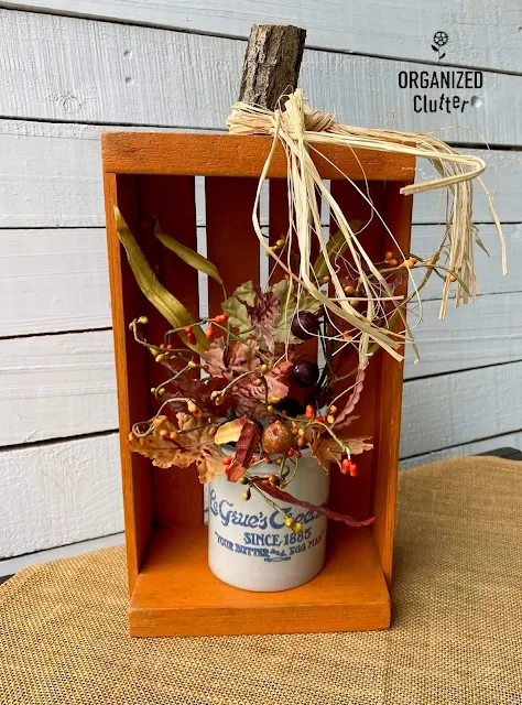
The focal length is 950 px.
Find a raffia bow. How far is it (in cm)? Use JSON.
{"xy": [308, 218], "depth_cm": 71.0}
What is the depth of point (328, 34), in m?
1.04
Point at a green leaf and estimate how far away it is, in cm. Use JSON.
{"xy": [156, 288], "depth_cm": 76.4}
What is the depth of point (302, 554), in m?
0.82
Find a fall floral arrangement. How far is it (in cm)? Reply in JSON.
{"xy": [294, 317], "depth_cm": 75.4}
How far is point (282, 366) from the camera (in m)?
0.76
